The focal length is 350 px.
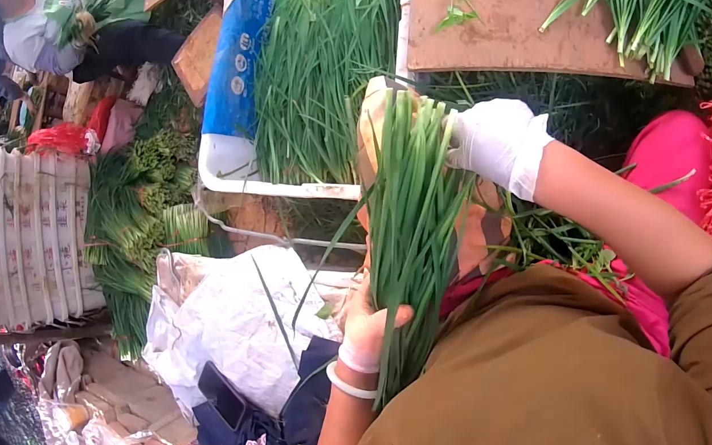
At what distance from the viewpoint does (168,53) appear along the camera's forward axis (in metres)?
1.026

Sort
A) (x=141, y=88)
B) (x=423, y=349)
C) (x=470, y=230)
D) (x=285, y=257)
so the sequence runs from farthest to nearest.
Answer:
(x=141, y=88), (x=285, y=257), (x=470, y=230), (x=423, y=349)

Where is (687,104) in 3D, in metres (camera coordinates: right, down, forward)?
(0.591, -0.204, 0.385)

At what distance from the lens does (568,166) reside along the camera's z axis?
256 mm

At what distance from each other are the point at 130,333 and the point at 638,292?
1.461 meters

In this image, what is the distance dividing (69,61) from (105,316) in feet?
3.379

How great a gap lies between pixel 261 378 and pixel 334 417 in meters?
0.266

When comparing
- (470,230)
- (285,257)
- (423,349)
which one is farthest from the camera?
(285,257)

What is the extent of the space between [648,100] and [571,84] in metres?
0.195

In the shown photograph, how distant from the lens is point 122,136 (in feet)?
3.907

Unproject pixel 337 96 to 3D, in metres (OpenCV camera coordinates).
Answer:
(-0.041, -0.264, 0.701)

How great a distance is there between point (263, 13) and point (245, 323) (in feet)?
2.533

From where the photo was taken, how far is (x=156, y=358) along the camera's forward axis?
0.736 metres

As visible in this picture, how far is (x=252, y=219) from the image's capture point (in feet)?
3.579

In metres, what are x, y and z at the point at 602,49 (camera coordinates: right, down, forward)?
(0.354, -0.248, 0.367)

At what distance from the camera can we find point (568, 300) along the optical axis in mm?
323

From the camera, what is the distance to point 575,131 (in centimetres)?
57.8

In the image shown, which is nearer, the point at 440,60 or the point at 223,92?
the point at 440,60

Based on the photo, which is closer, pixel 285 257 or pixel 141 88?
pixel 285 257

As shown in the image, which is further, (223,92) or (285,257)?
(223,92)

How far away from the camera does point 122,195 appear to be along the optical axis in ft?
3.618

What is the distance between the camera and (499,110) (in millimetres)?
299

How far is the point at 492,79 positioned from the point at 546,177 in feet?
1.588
